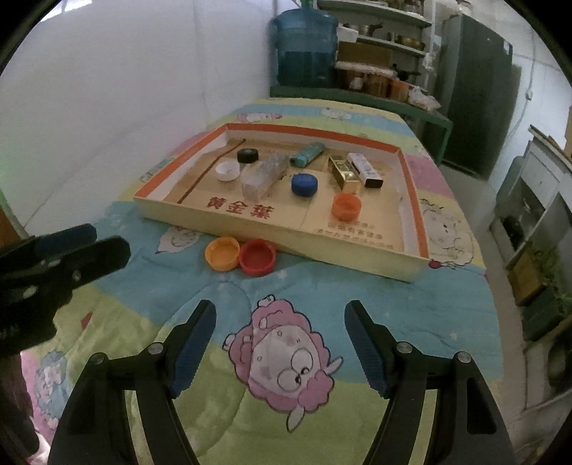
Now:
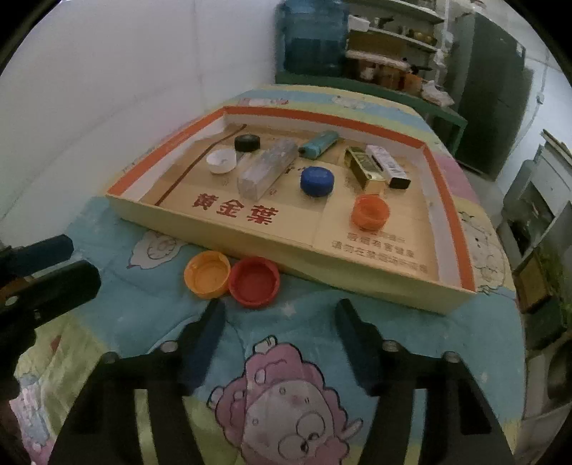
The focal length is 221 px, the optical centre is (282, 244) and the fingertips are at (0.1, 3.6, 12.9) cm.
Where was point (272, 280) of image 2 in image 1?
[270, 255]
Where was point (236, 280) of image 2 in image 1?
[244, 256]
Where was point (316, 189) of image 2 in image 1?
[304, 191]
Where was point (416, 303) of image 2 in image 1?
[383, 272]
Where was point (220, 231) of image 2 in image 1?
[230, 223]
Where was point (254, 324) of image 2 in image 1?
[258, 286]
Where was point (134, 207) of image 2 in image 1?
[158, 206]
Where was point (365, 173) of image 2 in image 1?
[343, 176]
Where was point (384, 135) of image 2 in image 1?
[364, 144]
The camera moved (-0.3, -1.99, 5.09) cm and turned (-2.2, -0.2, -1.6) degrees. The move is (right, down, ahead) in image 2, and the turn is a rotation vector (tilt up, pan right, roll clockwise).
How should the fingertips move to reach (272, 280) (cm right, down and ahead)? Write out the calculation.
In image 1: (270, 255)
Lens distortion: small
With the camera's turn undone = (270, 255) rotated by (2.2, 0.2, 1.6) degrees = (271, 246)
Shift in y = 246 - 280 = -34 px
Pixels from centre = 246 - 244 = 2 px
Depth = (focal length × move down - pixels from centre × move ahead) / shift = (221 × (-1.99) - 2 × 5.09) / (-34) = (-439.79 - 10.18) / (-34) = -449.97 / (-34) = 13.2 cm
Right of the camera = (x - centre x) × depth / focal length = (272 - 282) × 13.2 / 221 = -0.6 cm
Down from the camera = (y - centre y) × depth / focal length = (280 - 244) × 13.2 / 221 = 2.2 cm
From the fingertips = (right, down, depth) - fingertips = (-0.6, 2.2, 13.2) - (0.1, 3.6, 12.9) = (-0.7, -1.4, 0.3) cm
Between the fingers? maybe
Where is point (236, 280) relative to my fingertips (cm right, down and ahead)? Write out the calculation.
In image 1: (244, 256)
Lens distortion: small
With the camera's turn undone = (244, 256) rotated by (2.2, 0.2, 1.6) degrees = (245, 246)
Shift in y = 246 - 280 = -34 px
Pixels from centre = 246 - 244 = 2 px
Depth = (focal length × move down - pixels from centre × move ahead) / shift = (221 × (-1.99) - 2 × 5.09) / (-34) = (-439.79 - 10.18) / (-34) = -449.97 / (-34) = 13.2 cm
Right of the camera = (x - centre x) × depth / focal length = (236 - 282) × 13.2 / 221 = -2.7 cm
Down from the camera = (y - centre y) × depth / focal length = (280 - 244) × 13.2 / 221 = 2.2 cm
From the fingertips = (right, down, depth) - fingertips = (-2.7, 2.2, 13.2) - (0.1, 3.6, 12.9) = (-2.8, -1.4, 0.3) cm
Between the fingers? maybe
